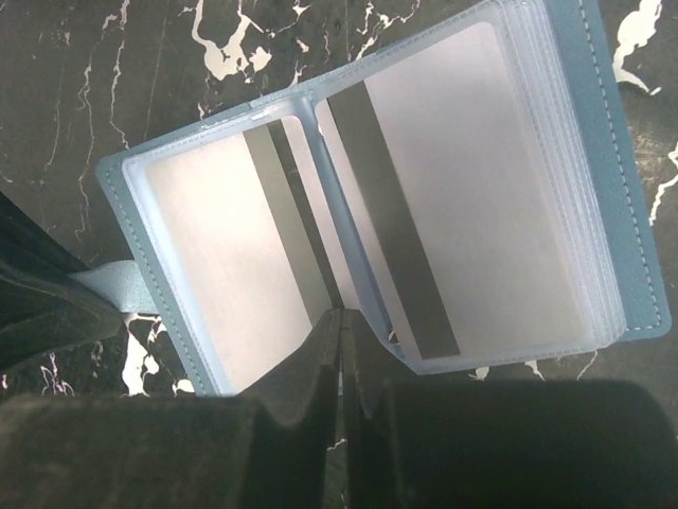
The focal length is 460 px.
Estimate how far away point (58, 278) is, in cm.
14.9
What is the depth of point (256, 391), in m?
0.08
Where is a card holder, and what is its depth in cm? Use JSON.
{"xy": [412, 191], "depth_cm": 12.8}
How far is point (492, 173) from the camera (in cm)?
12.0
